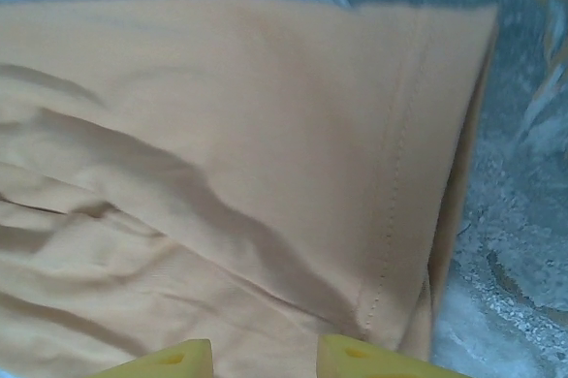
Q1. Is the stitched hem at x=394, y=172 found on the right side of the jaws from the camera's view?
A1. Yes

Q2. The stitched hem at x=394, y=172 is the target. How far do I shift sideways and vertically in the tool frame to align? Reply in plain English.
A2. The sideways and vertical offset from the gripper's axis to the stitched hem at x=394, y=172 is 4.4 cm to the right and 3.0 cm up.

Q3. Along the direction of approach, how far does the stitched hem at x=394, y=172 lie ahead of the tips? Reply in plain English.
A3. Projected onto the approach axis, the distance from the fingertips to the stitched hem at x=394, y=172 comes to 4.8 cm.

